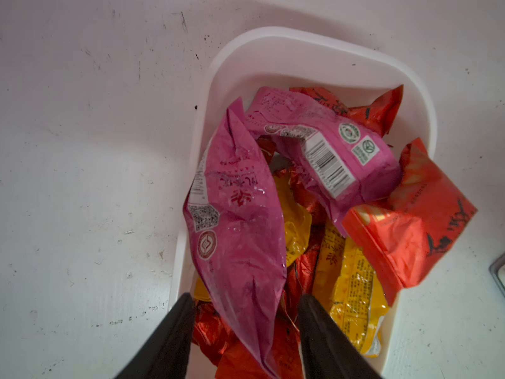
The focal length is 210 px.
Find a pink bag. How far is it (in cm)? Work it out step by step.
Location: (233, 212)
Edge pixels: (191, 250), (284, 232)
Size in the image = sqrt((284 - 191)^2 + (250 - 232)^2) = 95 px
Actual size: about 5.0 cm
Depth = focal length * actual size / size in the image = 210 * 5.0 / 95 = 11.1 cm
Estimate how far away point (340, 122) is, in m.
0.133
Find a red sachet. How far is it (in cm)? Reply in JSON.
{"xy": [405, 231], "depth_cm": 10.7}
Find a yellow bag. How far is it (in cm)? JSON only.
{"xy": [359, 308], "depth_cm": 13.7}
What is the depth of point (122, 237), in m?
0.195
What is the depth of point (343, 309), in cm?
13.7
